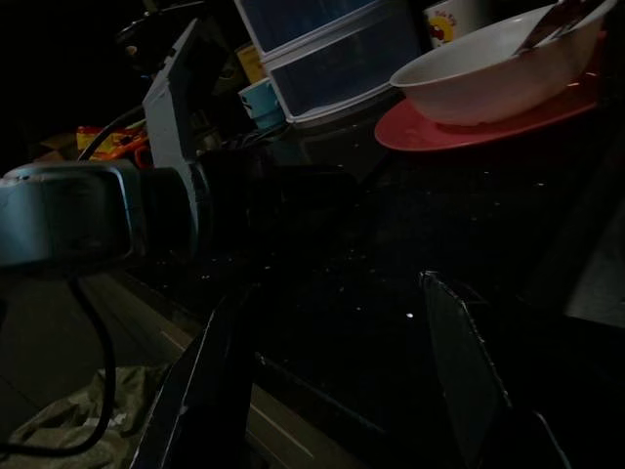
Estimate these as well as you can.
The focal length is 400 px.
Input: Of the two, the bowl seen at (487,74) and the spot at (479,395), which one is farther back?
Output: The bowl seen at (487,74).
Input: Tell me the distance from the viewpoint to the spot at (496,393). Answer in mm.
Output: 65 mm.
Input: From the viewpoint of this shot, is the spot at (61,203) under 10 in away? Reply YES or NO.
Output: YES.
